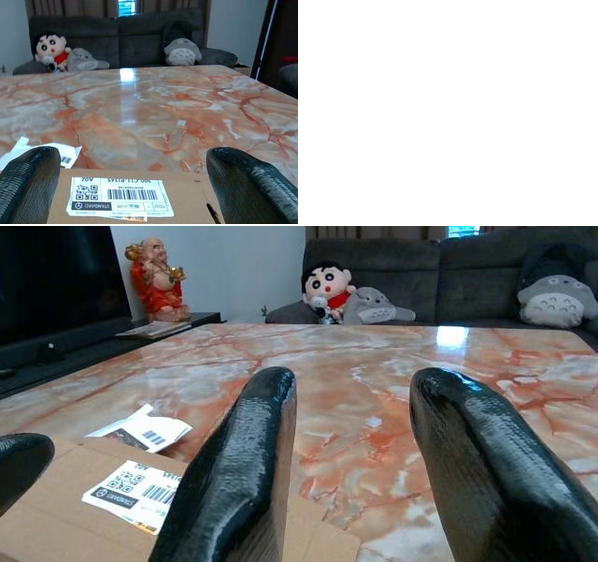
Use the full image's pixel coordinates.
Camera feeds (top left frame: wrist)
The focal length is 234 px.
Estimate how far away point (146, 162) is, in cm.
32.1
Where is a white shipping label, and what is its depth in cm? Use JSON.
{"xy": [120, 196], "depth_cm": 22.4}
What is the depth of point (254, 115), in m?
0.441
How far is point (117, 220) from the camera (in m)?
0.197
